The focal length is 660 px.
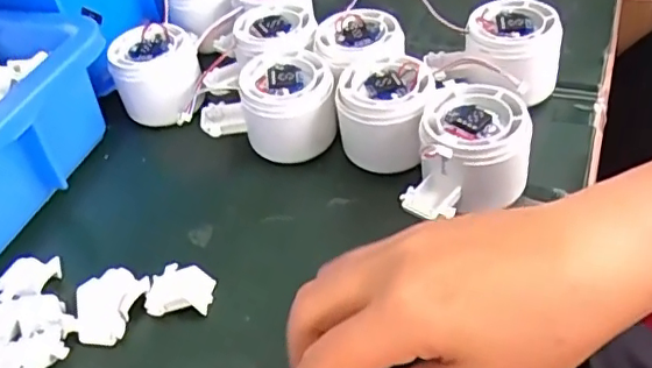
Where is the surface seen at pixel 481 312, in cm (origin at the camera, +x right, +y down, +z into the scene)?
(5.4, 4.4, 22.6)

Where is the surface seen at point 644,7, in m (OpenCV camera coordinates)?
(0.697, -0.386, 1.436)

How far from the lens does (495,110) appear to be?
35.2cm

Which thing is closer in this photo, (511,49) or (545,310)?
(545,310)

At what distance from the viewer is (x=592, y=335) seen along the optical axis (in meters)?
0.23

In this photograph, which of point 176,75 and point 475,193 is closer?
point 475,193

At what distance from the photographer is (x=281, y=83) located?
0.39 meters

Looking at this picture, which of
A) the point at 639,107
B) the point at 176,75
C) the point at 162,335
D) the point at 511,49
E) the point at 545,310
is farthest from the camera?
the point at 639,107

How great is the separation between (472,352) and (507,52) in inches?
8.73

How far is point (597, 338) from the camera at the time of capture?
0.23 m

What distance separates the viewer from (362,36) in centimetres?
42.2

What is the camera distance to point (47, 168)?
38.1 cm

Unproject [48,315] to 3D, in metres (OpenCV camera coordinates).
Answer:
(-0.144, 0.068, 0.340)

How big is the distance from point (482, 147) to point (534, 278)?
0.12 meters

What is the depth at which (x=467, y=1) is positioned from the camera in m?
0.54

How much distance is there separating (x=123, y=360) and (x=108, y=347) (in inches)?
0.49

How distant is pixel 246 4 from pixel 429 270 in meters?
0.30

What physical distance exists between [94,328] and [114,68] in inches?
7.11

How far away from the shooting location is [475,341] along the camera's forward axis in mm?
227

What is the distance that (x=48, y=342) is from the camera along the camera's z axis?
0.33 metres

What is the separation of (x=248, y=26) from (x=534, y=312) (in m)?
0.29

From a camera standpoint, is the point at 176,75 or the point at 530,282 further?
the point at 176,75

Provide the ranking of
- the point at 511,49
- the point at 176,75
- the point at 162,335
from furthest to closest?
the point at 176,75 → the point at 511,49 → the point at 162,335
